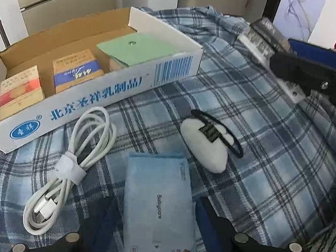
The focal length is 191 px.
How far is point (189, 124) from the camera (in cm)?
13.8
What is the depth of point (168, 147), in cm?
16.3
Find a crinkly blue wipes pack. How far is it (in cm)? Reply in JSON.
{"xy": [159, 218], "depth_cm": 10.7}
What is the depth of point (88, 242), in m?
0.072
